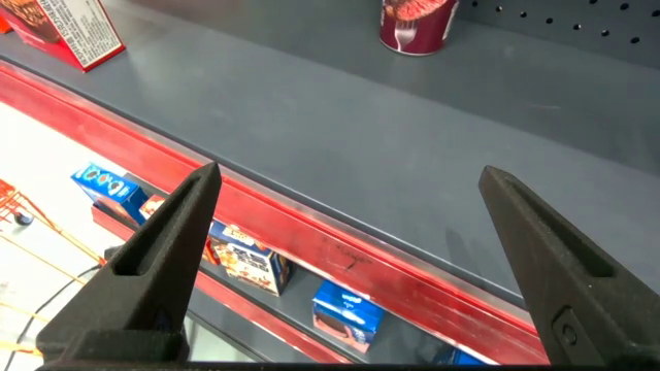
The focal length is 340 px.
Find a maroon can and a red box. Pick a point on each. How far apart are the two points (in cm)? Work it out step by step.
Maroon can: pixel (416, 20), depth ~ 32.1 cm
Red box: pixel (65, 27), depth ~ 29.2 cm
Offset across the image ~ 31.7 cm
Depth offset = 32.1 - 29.2 = 2.9 cm
Distance = sqrt(offset across the image**2 + depth offset**2) = sqrt(31.7**2 + 2.9**2) = 31.8 cm
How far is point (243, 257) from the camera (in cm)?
50.1
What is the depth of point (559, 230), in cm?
9.0
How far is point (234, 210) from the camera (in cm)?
27.4
